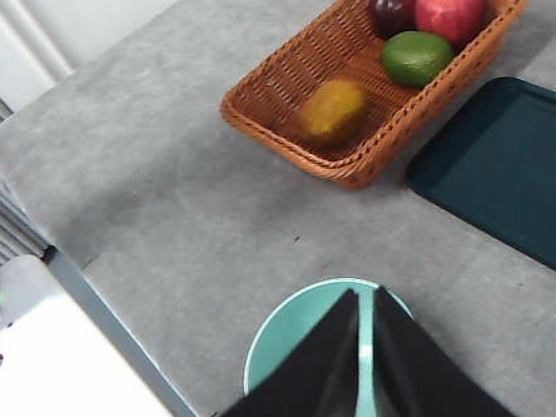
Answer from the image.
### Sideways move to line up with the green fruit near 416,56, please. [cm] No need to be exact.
5 cm right

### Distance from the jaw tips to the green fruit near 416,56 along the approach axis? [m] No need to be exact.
0.44 m

